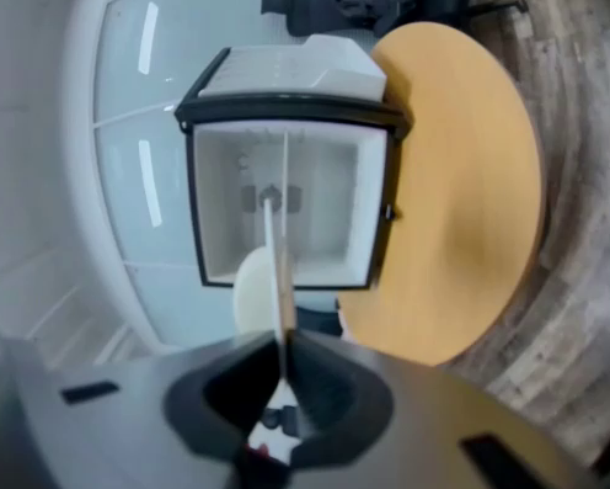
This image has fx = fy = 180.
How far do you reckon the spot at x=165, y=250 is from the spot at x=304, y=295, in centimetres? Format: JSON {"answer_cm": 105.3}
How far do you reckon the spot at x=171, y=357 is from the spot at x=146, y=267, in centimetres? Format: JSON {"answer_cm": 161.2}
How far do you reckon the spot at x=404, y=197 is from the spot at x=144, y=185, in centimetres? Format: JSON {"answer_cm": 137.0}
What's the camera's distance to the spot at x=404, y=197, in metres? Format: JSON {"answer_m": 0.381}
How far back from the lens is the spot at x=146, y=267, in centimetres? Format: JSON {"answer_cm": 114.5}
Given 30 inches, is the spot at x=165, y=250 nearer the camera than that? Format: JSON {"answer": false}
